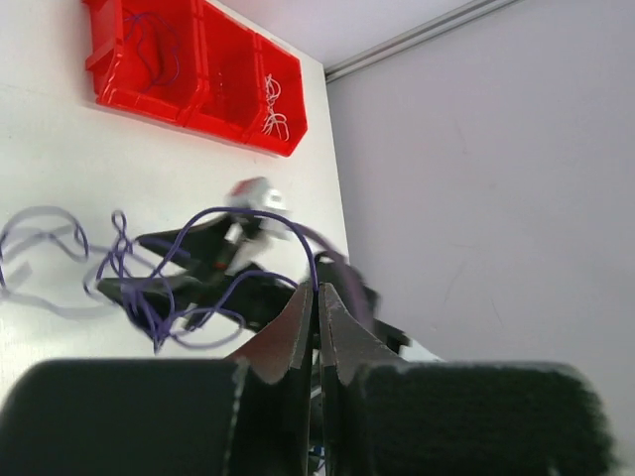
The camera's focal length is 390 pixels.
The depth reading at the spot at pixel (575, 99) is 71 cm.
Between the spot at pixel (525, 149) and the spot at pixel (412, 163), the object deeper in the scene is the spot at pixel (412, 163).
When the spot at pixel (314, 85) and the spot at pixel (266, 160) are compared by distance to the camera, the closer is the spot at pixel (266, 160).
